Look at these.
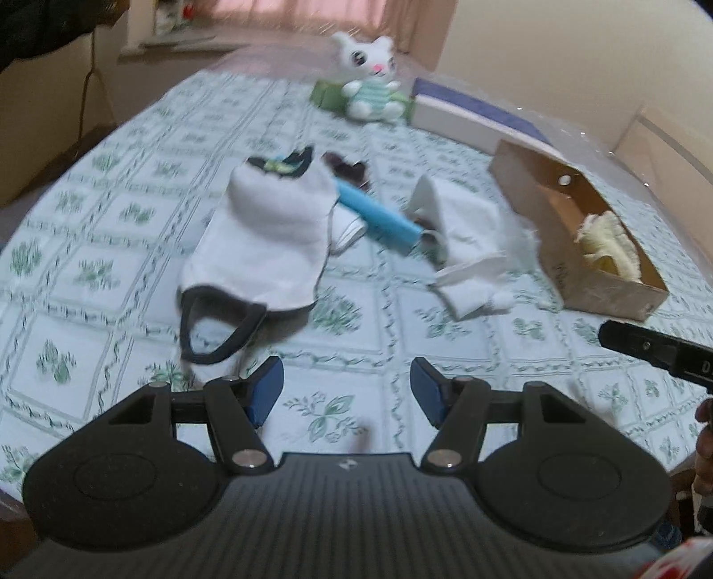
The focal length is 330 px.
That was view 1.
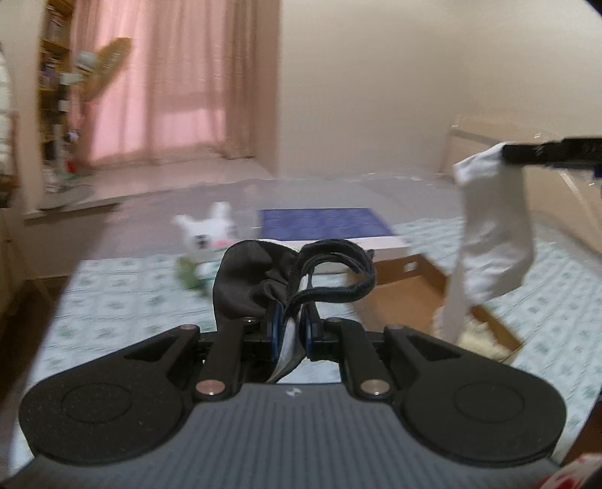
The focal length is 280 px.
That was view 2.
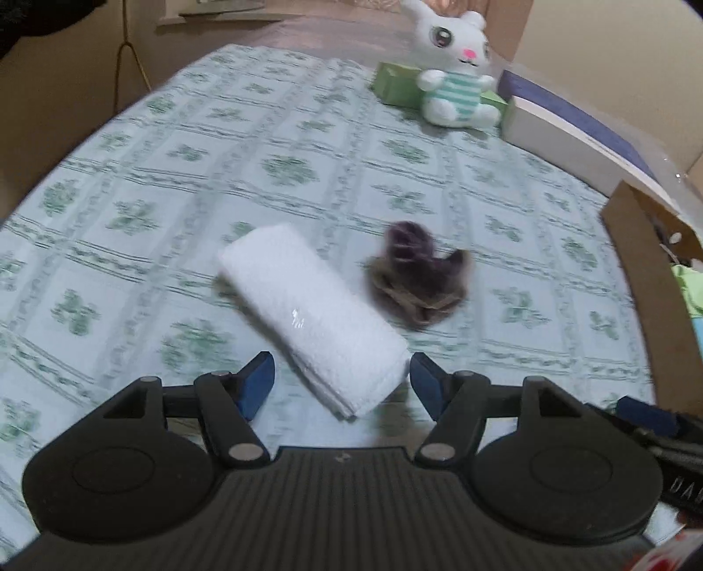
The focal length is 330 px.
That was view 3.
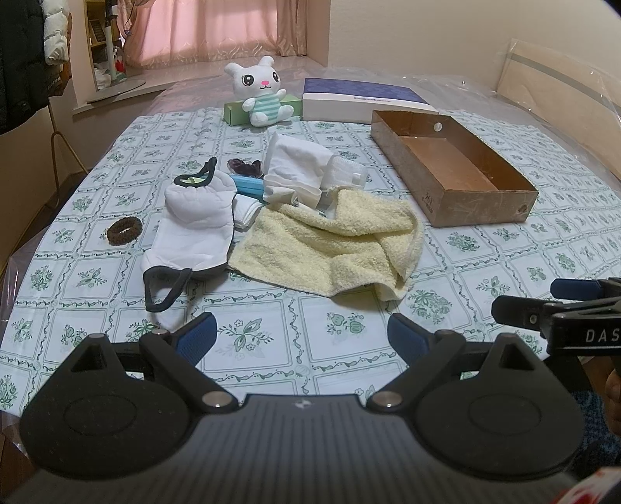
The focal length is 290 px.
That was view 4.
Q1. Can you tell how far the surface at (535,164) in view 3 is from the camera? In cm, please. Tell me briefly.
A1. 37.6 cm.

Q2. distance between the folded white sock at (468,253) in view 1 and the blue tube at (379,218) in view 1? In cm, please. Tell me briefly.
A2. About 9.3 cm.

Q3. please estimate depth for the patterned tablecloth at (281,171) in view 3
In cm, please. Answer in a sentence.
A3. It's roughly 26.0 cm from the lens.

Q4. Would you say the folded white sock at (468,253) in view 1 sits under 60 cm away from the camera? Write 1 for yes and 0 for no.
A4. 1

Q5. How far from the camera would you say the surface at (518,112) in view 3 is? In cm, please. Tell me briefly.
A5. Approximately 36.2 cm.

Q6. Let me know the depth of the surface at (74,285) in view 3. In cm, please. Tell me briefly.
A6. 16.6 cm, roughly.

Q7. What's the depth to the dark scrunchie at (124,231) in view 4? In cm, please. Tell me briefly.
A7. Around 35.2 cm.

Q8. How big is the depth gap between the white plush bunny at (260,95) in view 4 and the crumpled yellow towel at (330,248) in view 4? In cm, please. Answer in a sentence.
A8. My estimate is 27.0 cm.

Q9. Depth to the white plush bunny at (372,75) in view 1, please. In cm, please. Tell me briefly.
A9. About 50.3 cm from the camera.

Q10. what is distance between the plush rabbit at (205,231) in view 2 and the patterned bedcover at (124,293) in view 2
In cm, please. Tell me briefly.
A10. Looks like 23.8 cm.

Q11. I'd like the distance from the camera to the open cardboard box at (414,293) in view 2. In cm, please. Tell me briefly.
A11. About 57.3 cm.

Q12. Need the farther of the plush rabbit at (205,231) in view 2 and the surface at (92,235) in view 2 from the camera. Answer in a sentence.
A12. My answer is the surface at (92,235) in view 2.

